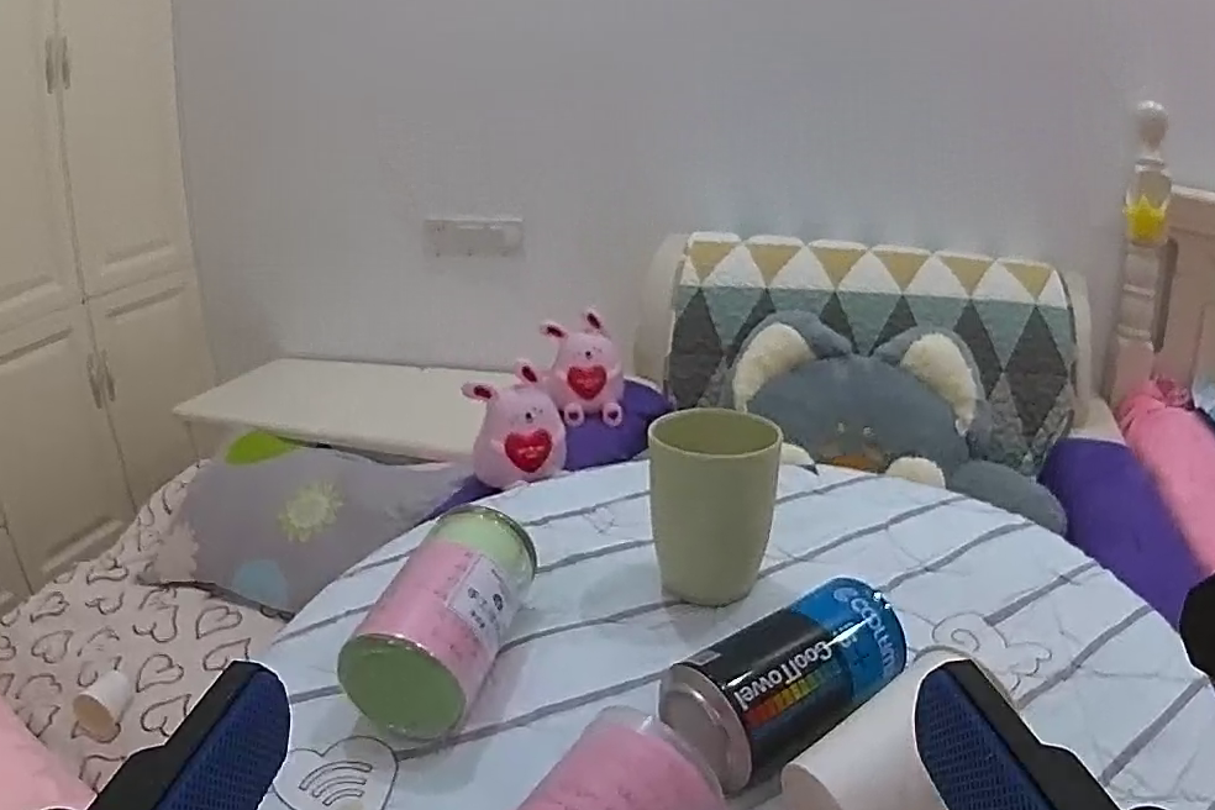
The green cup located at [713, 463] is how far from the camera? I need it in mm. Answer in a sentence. Relative to the camera, the green cup located at [713, 463] sits at a depth of 416 mm.
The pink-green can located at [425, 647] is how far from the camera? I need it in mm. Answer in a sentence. Relative to the camera, the pink-green can located at [425, 647] sits at a depth of 331 mm.
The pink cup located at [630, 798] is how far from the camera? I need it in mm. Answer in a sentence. Relative to the camera, the pink cup located at [630, 798] sits at a depth of 259 mm.
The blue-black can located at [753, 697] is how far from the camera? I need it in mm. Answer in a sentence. Relative to the camera, the blue-black can located at [753, 697] sits at a depth of 303 mm.
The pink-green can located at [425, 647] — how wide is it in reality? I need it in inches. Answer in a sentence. A gripper closing on the pink-green can located at [425, 647] needs an opening of about 2.5 in.
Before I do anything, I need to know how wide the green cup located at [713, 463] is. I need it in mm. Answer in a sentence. The green cup located at [713, 463] is approximately 72 mm in width.
